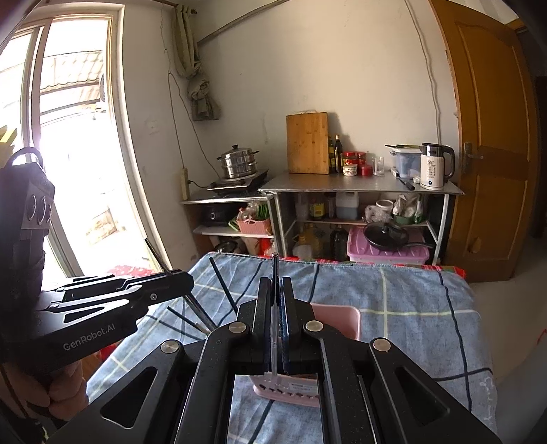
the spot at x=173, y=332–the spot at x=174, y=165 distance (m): 1.32
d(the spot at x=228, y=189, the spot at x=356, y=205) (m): 0.87
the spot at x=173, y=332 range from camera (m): 0.40
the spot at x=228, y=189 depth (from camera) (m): 1.38
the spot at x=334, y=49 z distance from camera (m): 1.13
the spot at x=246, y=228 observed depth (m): 1.43
